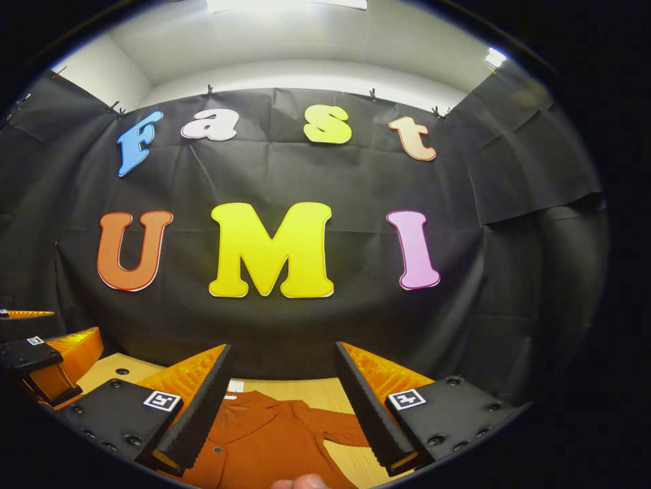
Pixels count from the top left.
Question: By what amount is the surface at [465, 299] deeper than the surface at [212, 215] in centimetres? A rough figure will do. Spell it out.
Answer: thirteen centimetres

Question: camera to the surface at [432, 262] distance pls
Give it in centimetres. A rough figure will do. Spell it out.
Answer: seventy centimetres

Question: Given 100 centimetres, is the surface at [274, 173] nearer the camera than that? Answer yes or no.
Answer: yes

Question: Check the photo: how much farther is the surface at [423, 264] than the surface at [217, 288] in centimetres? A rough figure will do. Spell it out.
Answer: fourteen centimetres

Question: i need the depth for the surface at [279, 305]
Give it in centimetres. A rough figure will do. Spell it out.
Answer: fifty-eight centimetres

